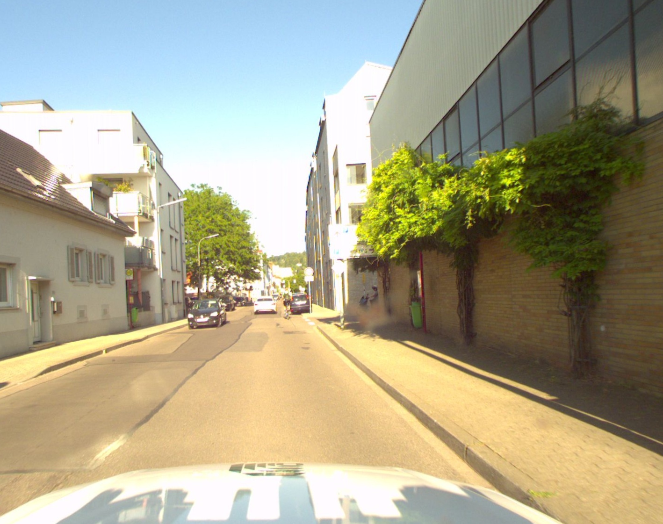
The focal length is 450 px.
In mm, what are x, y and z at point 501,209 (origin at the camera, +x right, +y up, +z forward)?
(2276, 696, 6842)

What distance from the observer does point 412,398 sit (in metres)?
6.17

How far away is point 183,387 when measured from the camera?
7.69m

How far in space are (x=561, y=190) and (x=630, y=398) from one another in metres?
2.53

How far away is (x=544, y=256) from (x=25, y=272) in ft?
43.5

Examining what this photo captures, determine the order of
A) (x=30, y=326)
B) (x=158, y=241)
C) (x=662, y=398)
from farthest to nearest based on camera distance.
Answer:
1. (x=158, y=241)
2. (x=30, y=326)
3. (x=662, y=398)

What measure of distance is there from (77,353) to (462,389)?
449 inches

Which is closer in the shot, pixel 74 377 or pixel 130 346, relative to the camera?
pixel 74 377

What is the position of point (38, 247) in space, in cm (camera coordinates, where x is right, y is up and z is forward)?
(-931, 47, 1308)

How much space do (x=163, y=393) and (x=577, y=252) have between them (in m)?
6.35

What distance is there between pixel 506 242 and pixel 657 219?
1.93m

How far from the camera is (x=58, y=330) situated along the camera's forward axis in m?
13.9

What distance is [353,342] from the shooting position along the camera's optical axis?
12873 mm

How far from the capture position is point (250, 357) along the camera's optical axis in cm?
1133

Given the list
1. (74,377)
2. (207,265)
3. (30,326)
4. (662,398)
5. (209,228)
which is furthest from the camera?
(207,265)

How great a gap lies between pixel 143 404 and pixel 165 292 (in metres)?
22.8

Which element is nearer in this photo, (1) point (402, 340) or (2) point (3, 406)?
(2) point (3, 406)

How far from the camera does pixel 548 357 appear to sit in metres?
7.82

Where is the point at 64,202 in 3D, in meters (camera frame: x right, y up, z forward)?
(-9.73, 2.16, 15.24)

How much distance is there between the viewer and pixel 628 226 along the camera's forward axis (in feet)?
19.9

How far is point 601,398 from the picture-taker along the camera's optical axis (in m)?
5.69

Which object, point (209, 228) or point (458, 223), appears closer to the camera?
point (458, 223)

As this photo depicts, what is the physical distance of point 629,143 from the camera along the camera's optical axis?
19.4 feet
